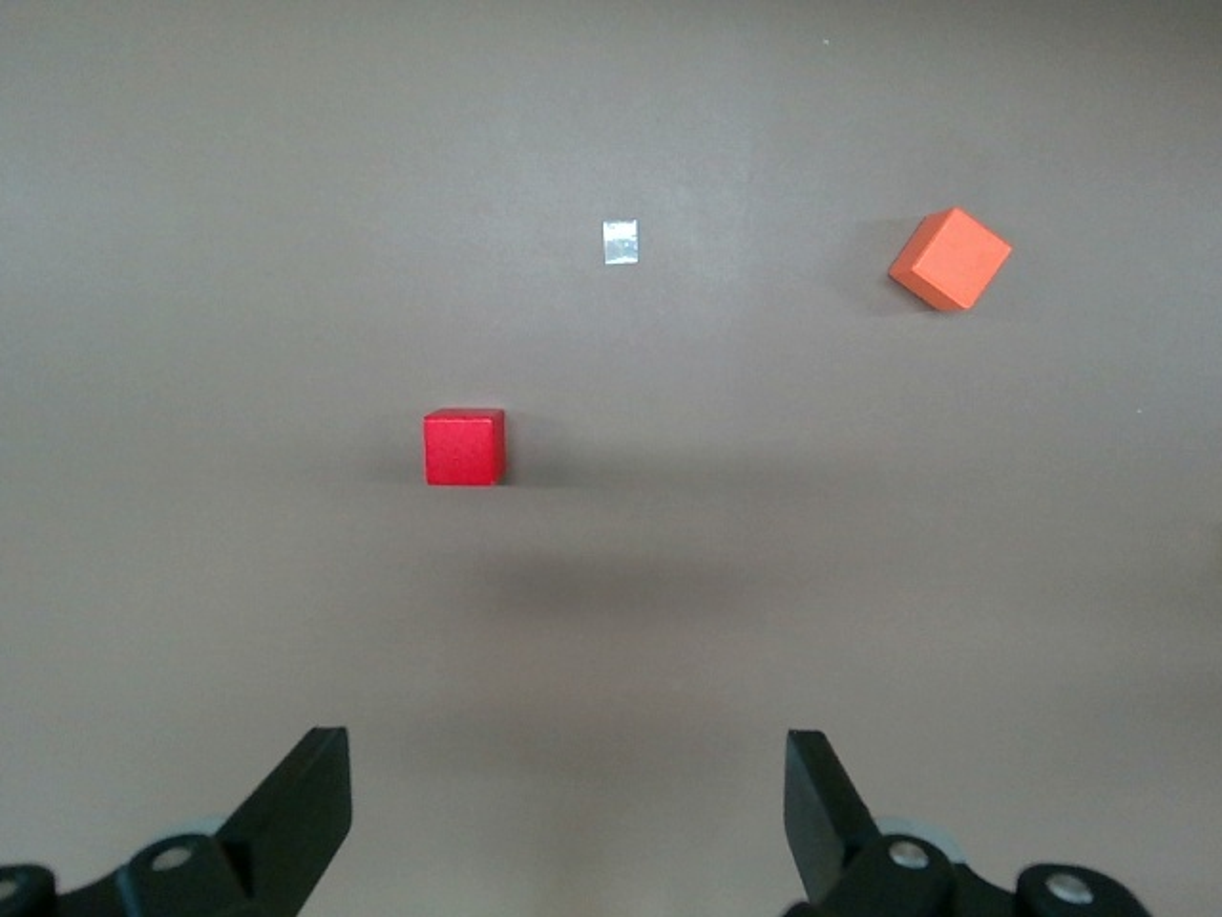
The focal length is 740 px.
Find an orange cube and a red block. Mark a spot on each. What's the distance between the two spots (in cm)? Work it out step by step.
Orange cube: at (951, 256), depth ≈ 49.0 cm
Red block: at (464, 438), depth ≈ 51.3 cm
Difference across the image ≈ 34.9 cm
Depth difference = 51.3 − 49.0 = 2.3 cm
Distance = √(difference across the image² + depth difference²) = √(34.9² + 2.3²) = 35.0 cm
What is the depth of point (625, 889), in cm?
64.2
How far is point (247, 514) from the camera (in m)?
0.58
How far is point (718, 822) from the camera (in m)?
0.63
